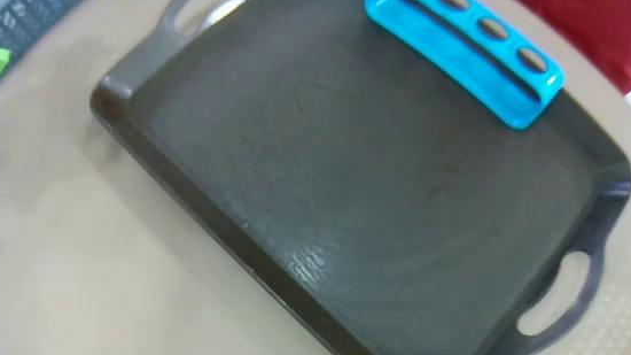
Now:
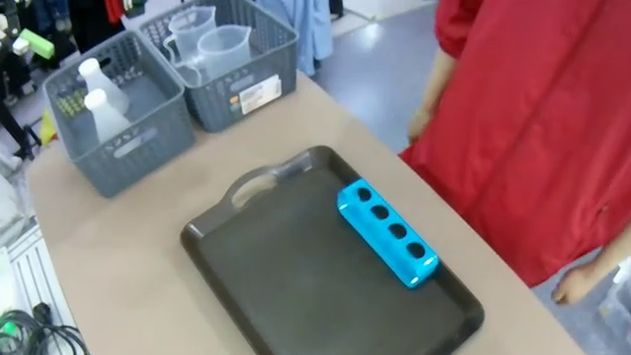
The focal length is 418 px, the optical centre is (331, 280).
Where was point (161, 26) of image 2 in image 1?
out of view
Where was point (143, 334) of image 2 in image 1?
[57, 293]
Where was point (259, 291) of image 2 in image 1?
[249, 167]
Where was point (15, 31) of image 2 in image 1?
out of view
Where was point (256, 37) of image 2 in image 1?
out of view
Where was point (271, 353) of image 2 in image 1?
[294, 282]
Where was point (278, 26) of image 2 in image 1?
out of view
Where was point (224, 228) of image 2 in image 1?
[166, 74]
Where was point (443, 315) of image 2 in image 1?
[570, 175]
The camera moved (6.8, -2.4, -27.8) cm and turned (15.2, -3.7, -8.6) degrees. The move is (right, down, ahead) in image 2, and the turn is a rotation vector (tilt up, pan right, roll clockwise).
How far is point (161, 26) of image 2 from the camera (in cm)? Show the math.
Match in image 1: out of view, so can't triangulate
Depth by eye ≈ 72.1 cm
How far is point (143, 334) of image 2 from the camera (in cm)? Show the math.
Match in image 1: (57, 293)
Lens distortion: too large to triangulate
Depth by eye ≈ 57.4 cm
